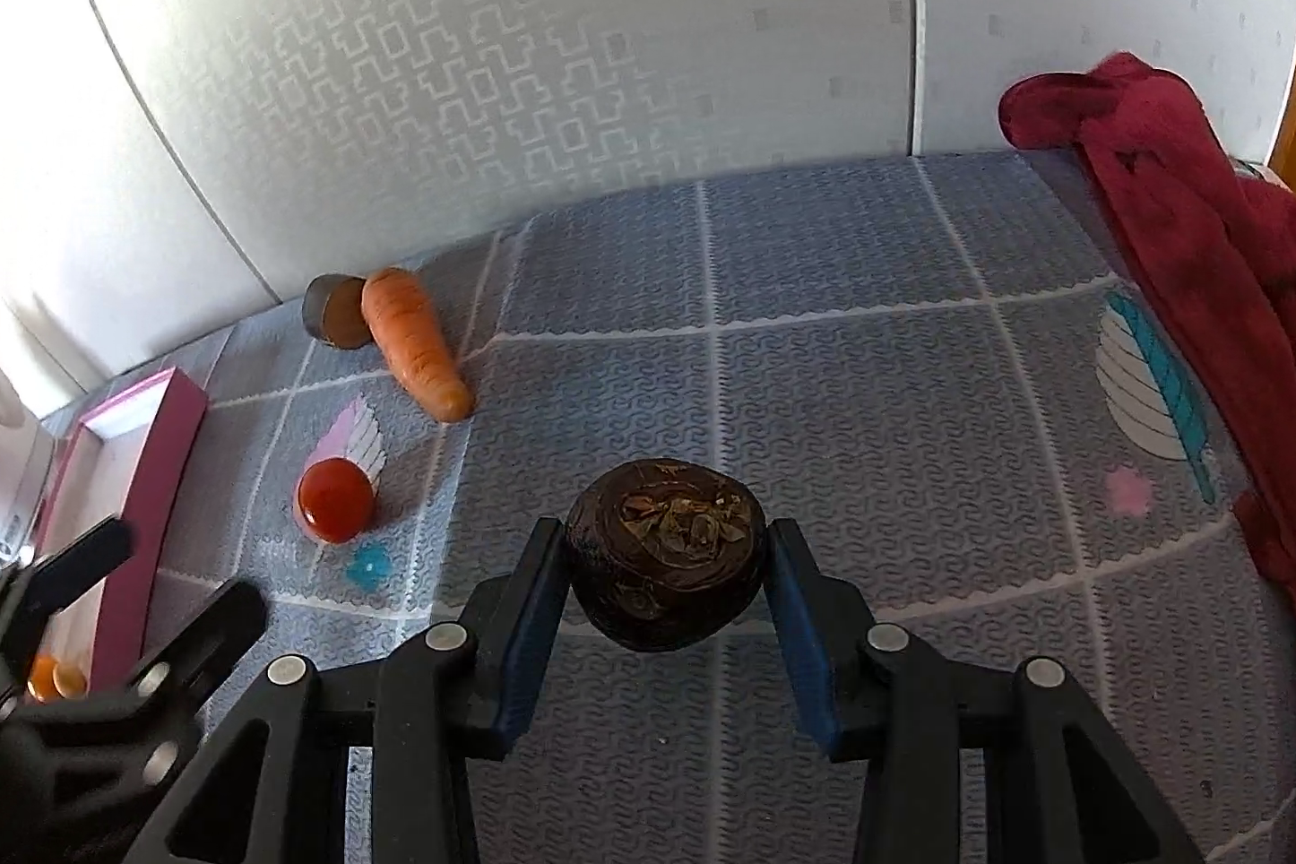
### How much is the width of the dark brown round fruit @ column 666, row 553 (mm)? Use a full sentence.
The dark brown round fruit @ column 666, row 553 is roughly 40 millimetres across.

### Report the depth value at the dark brown round fruit @ column 666, row 553. Report lengths in mm. Use a full sentence.
Seen from the camera, the dark brown round fruit @ column 666, row 553 lies at a depth of 101 millimetres.

